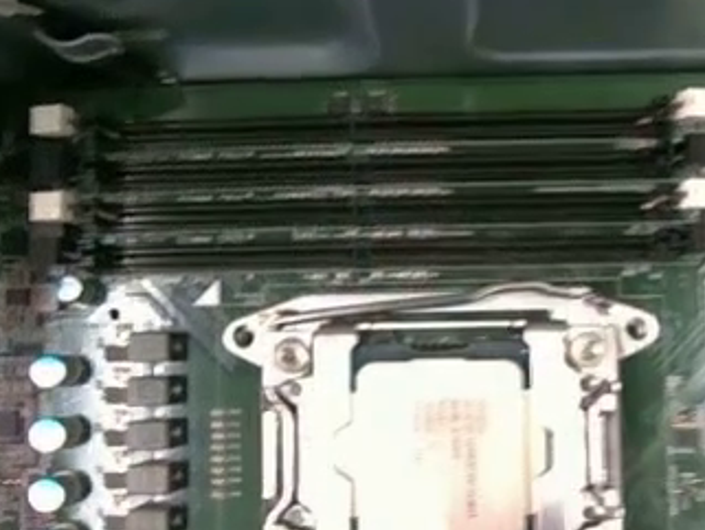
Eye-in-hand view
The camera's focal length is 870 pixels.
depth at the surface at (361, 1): 0.182 meters.
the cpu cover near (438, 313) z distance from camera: 0.206 meters.
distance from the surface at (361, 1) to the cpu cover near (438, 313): 0.072 meters.
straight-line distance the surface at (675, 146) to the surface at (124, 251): 0.132 meters.
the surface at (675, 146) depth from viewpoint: 0.195 meters.
